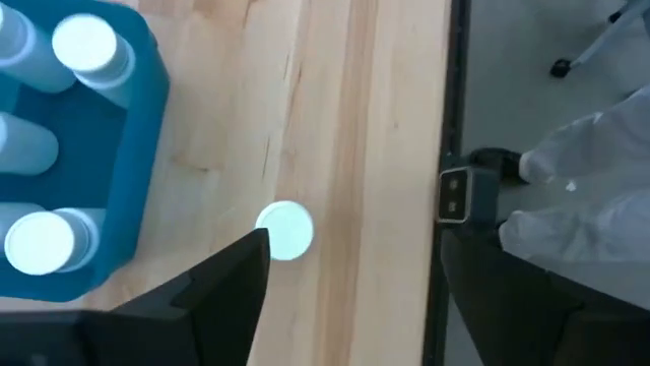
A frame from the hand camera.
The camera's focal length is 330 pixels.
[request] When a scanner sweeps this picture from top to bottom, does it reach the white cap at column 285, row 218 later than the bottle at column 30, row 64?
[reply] Yes
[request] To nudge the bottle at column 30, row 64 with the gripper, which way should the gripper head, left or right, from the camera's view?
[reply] Left
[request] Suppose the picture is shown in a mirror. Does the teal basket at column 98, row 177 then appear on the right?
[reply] Yes
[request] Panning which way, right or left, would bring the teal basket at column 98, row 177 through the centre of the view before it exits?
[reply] Left
